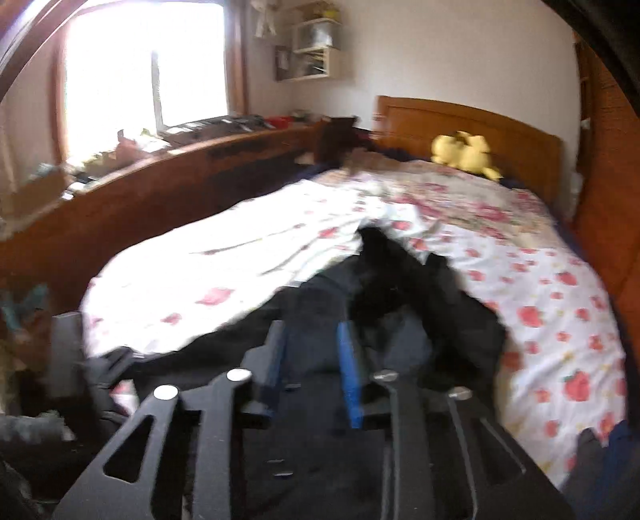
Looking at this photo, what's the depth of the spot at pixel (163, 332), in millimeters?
401 millimeters
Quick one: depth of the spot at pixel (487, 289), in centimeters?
48.5 centimeters
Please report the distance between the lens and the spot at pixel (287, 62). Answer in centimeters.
154.5 centimeters
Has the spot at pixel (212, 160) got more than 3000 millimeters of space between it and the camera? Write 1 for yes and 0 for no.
0
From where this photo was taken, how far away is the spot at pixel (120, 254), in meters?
0.598 meters
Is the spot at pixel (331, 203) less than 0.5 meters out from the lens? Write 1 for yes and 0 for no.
0
